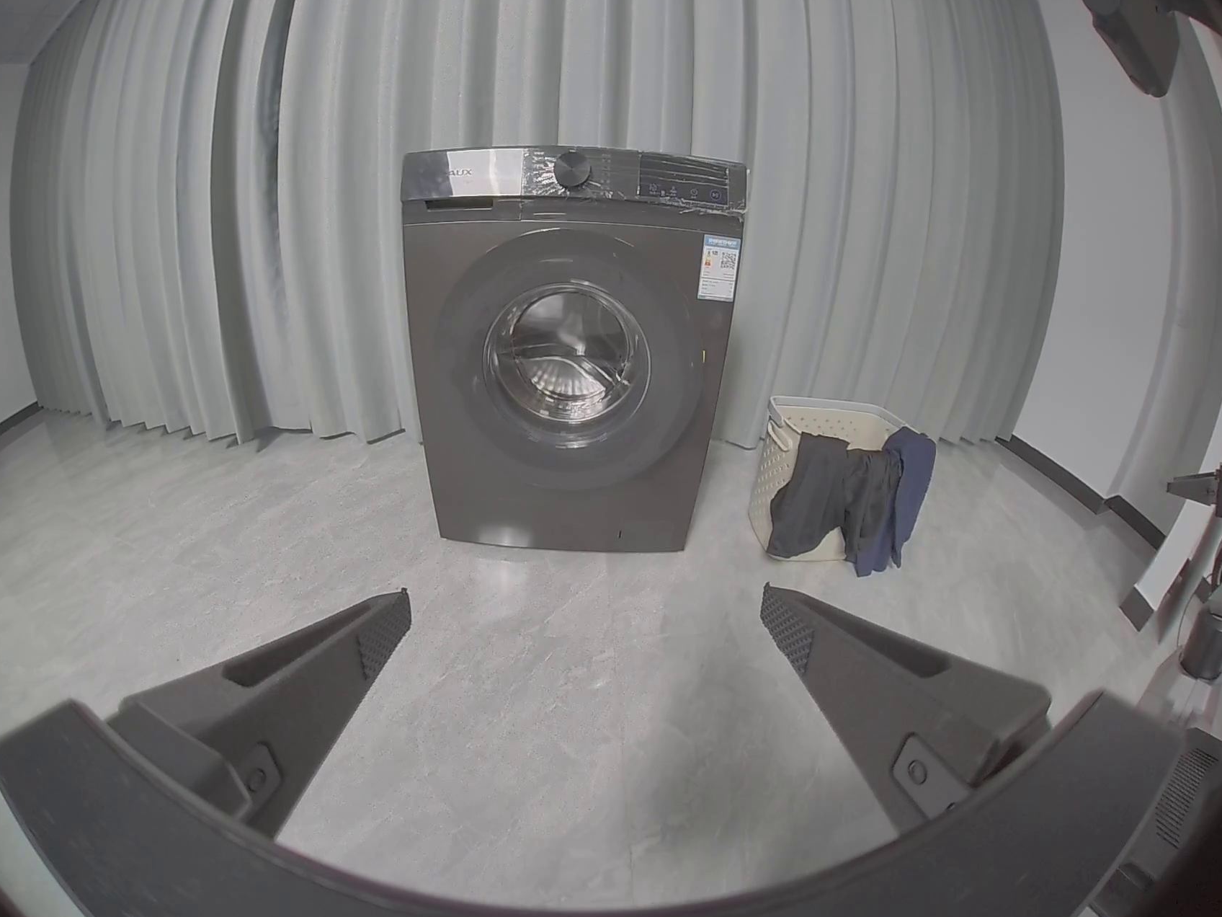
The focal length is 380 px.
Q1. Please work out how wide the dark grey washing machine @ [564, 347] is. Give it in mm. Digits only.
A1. 575

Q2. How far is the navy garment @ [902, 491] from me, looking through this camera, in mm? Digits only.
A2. 661

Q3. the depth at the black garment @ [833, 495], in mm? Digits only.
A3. 675

